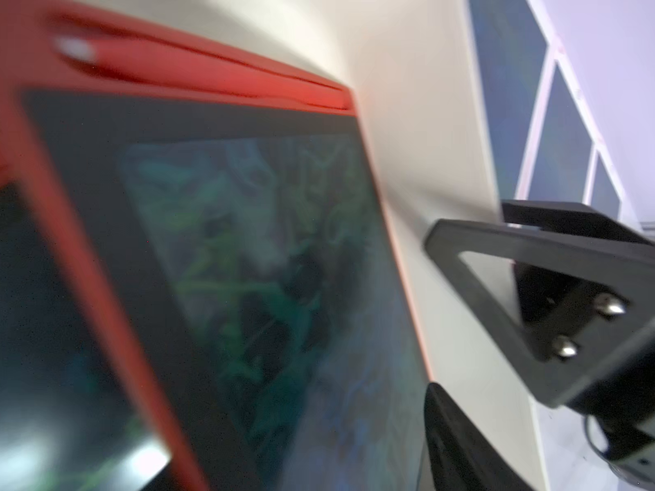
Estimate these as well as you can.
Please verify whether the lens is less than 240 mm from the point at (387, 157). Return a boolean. true
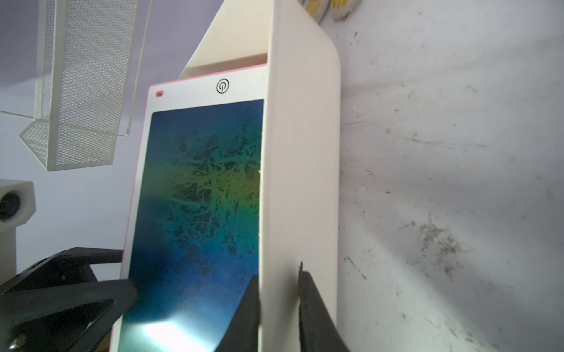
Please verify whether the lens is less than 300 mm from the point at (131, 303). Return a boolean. true
